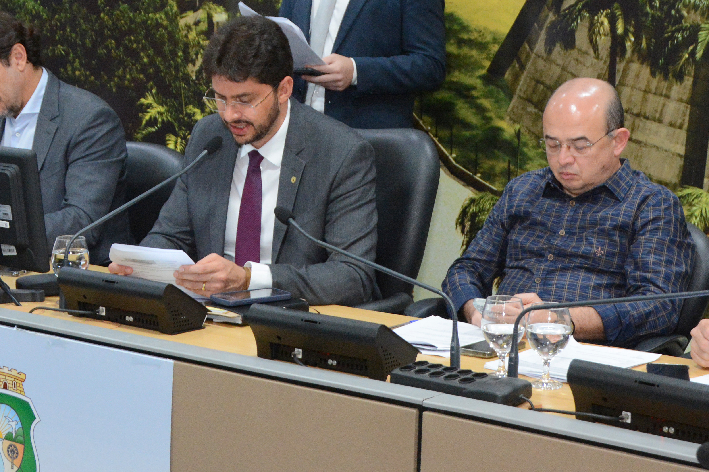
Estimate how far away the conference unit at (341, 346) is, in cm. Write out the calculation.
Opposite edges: (244, 320), (418, 354)
Physical span: about 29.7 cm
Span in pixels = sqrt((418 - 244)^2 + (354 - 320)^2) = 177 px
Focal length: about 1450 px
Depth = focal length * physical span / span in pixels = 1450 * 29.7 / 177 = 243.3 cm
